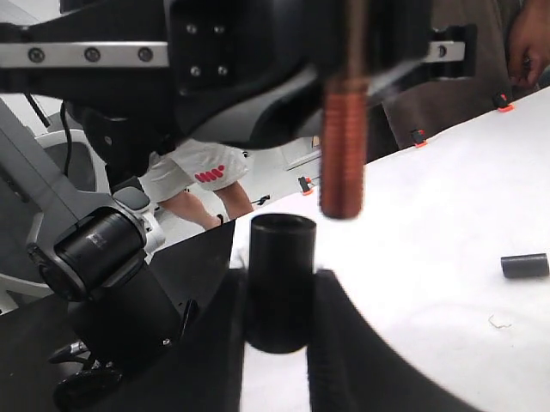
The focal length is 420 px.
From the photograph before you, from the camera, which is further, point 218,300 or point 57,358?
point 57,358

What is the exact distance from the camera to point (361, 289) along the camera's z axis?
42.2 cm

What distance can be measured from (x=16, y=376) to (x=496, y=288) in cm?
59.4

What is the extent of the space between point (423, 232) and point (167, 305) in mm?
305

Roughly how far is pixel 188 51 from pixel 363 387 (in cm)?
9.5

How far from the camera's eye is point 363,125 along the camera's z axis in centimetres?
7.7

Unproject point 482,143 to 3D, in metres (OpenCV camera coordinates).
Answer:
(0.284, -0.063, 0.594)

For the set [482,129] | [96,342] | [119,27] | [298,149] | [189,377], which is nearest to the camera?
[189,377]

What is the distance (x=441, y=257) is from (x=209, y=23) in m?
0.368

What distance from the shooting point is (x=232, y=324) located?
0.281 ft

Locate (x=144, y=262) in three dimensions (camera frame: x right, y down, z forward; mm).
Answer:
(-159, 87, 494)

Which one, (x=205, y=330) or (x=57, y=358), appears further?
(x=57, y=358)

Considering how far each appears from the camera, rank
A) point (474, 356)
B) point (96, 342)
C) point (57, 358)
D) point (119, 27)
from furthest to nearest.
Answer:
1. point (57, 358)
2. point (96, 342)
3. point (474, 356)
4. point (119, 27)

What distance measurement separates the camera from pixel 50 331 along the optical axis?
2.092 ft

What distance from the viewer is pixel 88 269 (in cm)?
41.8

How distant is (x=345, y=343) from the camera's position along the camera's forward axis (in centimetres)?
8.0

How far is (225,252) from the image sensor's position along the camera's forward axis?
2.042 feet

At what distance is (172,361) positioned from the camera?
0.236 ft

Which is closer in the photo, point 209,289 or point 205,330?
point 205,330

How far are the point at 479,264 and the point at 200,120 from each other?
0.353 meters

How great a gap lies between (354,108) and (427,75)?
0.094 meters

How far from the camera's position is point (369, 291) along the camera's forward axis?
16.34 inches

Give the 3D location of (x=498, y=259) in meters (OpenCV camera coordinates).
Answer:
(0.197, 0.064, 0.383)
